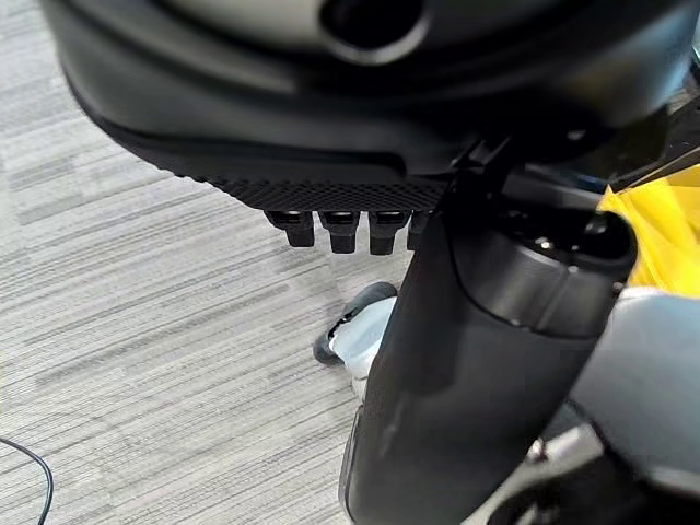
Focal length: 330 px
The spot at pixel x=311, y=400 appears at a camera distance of 55.7 cm.
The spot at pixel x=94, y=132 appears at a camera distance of 57.9 cm.
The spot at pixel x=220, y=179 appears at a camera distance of 7.0 cm.
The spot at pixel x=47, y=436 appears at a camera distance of 51.7 cm.
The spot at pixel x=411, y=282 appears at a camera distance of 6.6 cm.
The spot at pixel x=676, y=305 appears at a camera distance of 8.2 cm.
